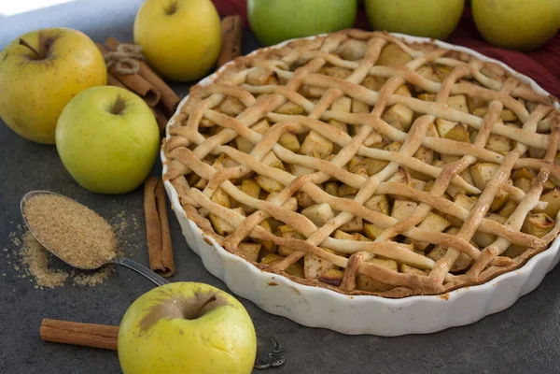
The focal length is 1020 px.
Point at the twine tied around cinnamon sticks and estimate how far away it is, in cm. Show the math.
Pixel: (125, 58)
Edge pixels: (105, 63), (143, 55)
Size in pixels = sqrt((143 - 105)^2 + (63 - 55)^2) = 39 px
Real size ≈ 2.8 cm
Distance from the camera = focal length * real size / size in pixels = 1020 * 2.8 / 39 = 73.2 cm
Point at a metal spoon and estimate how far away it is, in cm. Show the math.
Pixel: (264, 341)
Edge pixels: (20, 203), (285, 360)
Size in pixels = sqrt((285 - 20)^2 + (360 - 203)^2) = 308 px
Real size ≈ 17.7 cm
Distance from the camera = focal length * real size / size in pixels = 1020 * 17.7 / 308 = 58.6 cm
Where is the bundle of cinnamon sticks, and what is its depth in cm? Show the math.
Pixel: (143, 85)
Edge pixels: (97, 43), (172, 114)
Size in pixels = sqrt((172 - 97)^2 + (114 - 43)^2) = 103 px
Real size ≈ 7.5 cm
Distance from the camera = focal length * real size / size in pixels = 1020 * 7.5 / 103 = 74.3 cm
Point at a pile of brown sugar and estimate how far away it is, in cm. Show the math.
Pixel: (71, 230)
Edge pixels: (26, 201), (114, 257)
Size in pixels = sqrt((114 - 26)^2 + (257 - 201)^2) = 104 px
Real size ≈ 6.6 cm
Distance from the camera = focal length * real size / size in pixels = 1020 * 6.6 / 104 = 64.7 cm
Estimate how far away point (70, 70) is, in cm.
69.7
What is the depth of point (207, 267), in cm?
63.6
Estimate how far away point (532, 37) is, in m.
0.73
